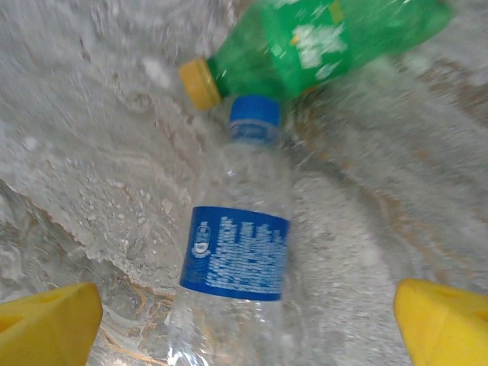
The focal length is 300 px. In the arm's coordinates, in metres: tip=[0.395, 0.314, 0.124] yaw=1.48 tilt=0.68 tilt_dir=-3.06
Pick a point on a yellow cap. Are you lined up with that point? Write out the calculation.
Yellow cap: at (200, 83)
Spot straight below the gripper: (262, 281)
Gap right in the picture ≈ -0.033 m
Gap up in the picture ≈ 0.108 m
Picture right, in the arm's axes = (cos(yaw), sin(yaw)) = (cos(1.48), sin(1.48)) = (0.091, 0.996)
Picture up, in the arm's axes = (-sin(yaw), cos(yaw)) = (-0.996, 0.091)
Move = gap right * picture right + gap up * picture up = -0.033 * (0.091, 0.996) + 0.108 * (-0.996, 0.091) = (-0.111, -0.023) m
Goal = tip + move = (0.395, 0.314) + (-0.111, -0.023) = (0.284, 0.291) m
Length of the move = sqrt((-0.111)^2 + (-0.023)^2) = 0.113 m
Lined up (within 0.02 m)? 0.113 >= 0.02, so no
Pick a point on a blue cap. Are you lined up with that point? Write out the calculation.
Blue cap: at (255, 110)
Spot straight below the gripper: (262, 281)
Gap right in the picture ≈ -0.002 m
Gap up in the picture ≈ 0.092 m
Picture right, in the arm's axes = (cos(yaw), sin(yaw)) = (cos(1.48), sin(1.48)) = (0.091, 0.996)
Picture up, in the arm's axes = (-sin(yaw), cos(yaw)) = (-0.996, 0.091)
Move = gap right * picture right + gap up * picture up = -0.002 * (0.091, 0.996) + 0.092 * (-0.996, 0.091) = (-0.092, 0.006) m
Goal = tip + move = (0.395, 0.314) + (-0.092, 0.006) = (0.303, 0.320) m
Length of the move = sqrt((-0.092)^2 + 0.006^2) = 0.092 m
Lined up (within 0.02 m)? 0.092 >= 0.02, so no
